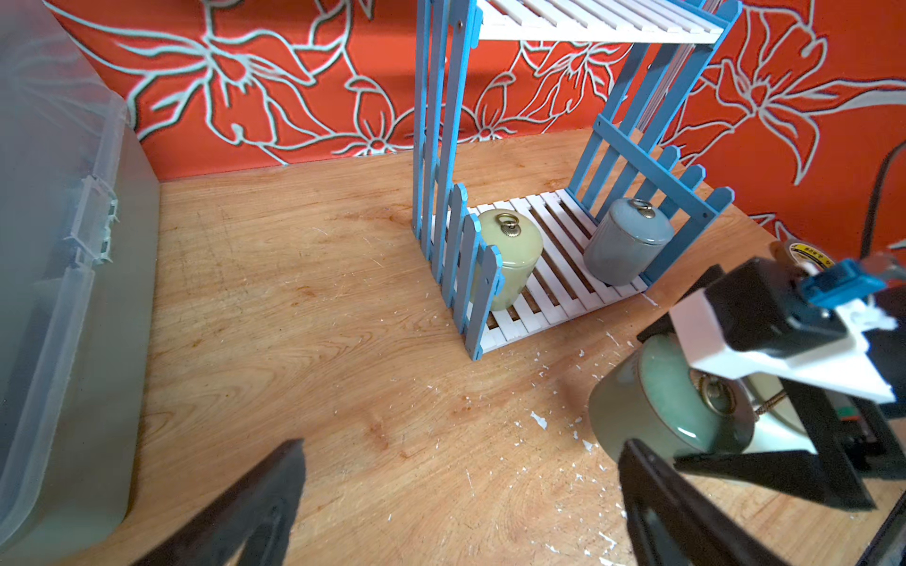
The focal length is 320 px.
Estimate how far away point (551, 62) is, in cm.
63.0
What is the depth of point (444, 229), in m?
0.35
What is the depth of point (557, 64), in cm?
63.9
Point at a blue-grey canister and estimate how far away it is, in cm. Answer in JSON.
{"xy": [633, 232], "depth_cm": 38.1}
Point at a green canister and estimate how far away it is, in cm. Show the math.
Location: (511, 230)
Opposite edges: (507, 210), (519, 294)
Apparent size = √((519 - 507)² + (294 - 210)²) = 85 px
Physical size ≈ 9.1 cm
Depth = focal length · physical size / apparent size = 320 · 9.1 / 85 = 34.3 cm
